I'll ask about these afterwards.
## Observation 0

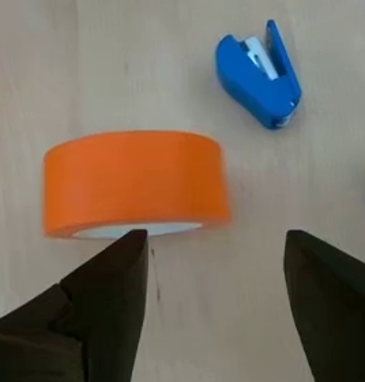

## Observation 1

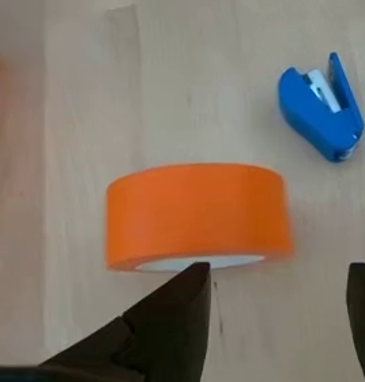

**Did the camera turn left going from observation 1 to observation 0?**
no

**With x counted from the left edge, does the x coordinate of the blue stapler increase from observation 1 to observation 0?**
no

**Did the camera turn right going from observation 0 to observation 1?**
no

